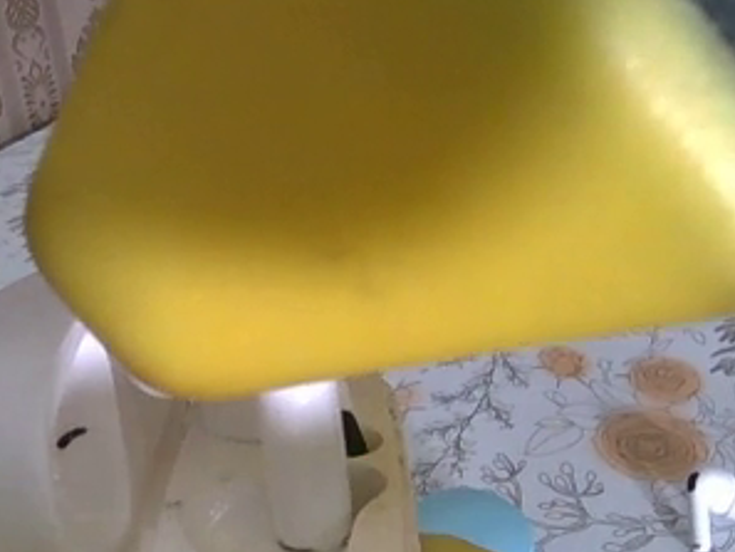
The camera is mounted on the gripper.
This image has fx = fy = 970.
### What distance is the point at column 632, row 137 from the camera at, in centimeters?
3.7cm.

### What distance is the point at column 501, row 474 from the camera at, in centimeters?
34.6cm.

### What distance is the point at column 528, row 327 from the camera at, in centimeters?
4.4cm.

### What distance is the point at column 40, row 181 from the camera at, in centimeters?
5.0cm.

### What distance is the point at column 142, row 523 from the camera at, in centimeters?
6.8cm.

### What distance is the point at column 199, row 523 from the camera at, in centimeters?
6.8cm.

